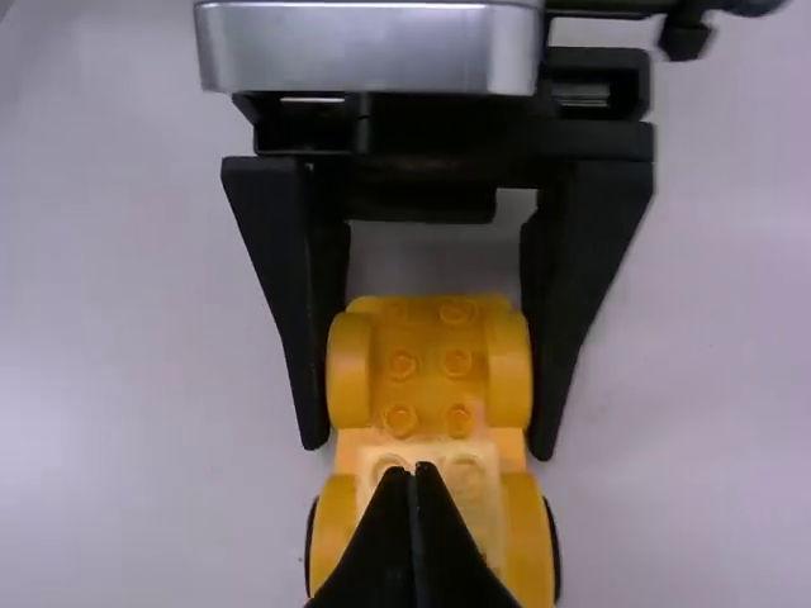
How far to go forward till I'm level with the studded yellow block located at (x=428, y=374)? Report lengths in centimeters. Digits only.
4.2
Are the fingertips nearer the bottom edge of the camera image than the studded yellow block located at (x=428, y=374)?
yes
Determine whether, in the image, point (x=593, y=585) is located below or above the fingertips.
below
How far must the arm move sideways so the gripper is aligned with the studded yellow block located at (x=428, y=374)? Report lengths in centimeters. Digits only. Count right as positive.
+0.5
